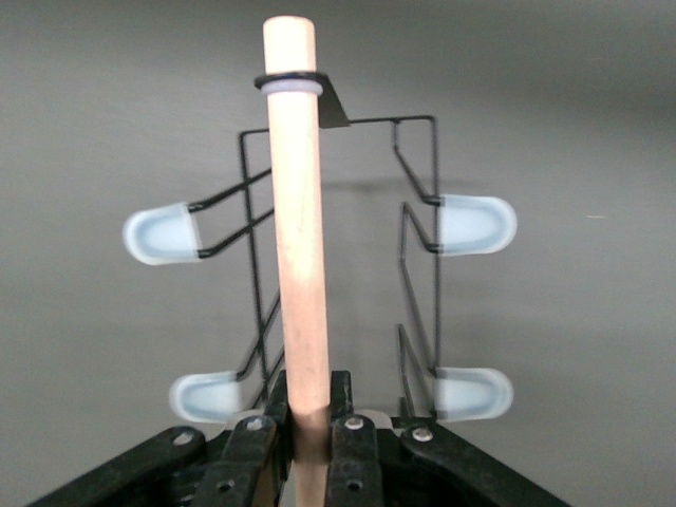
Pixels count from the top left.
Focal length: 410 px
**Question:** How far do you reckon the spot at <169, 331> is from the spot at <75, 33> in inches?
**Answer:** Looks like 12.4 inches.

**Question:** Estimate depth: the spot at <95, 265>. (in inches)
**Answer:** 16.7 inches or so.

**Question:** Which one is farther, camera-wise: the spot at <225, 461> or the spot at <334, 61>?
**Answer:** The farther one is the spot at <334, 61>.

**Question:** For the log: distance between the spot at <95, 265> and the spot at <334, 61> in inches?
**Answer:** I get 12.7 inches.

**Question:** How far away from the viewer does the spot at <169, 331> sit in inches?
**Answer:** About 16.9 inches from the camera.

